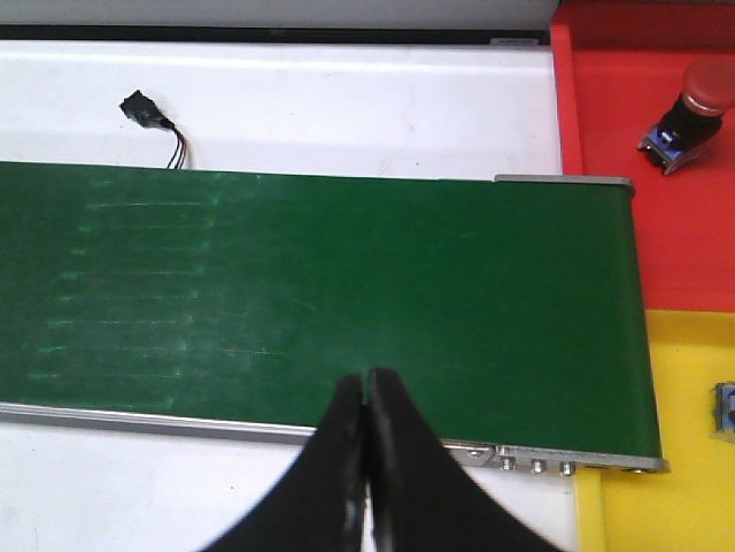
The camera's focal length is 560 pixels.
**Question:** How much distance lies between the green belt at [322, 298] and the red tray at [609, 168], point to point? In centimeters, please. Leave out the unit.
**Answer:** 23.6

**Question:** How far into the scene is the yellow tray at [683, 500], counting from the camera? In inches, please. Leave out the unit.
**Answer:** 12.2

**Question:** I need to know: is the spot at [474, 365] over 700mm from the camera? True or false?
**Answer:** False.

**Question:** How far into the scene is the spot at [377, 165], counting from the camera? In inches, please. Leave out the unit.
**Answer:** 16.5

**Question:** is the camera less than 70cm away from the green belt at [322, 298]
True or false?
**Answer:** True.

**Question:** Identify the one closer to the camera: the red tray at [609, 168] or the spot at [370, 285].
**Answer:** spot at [370, 285]

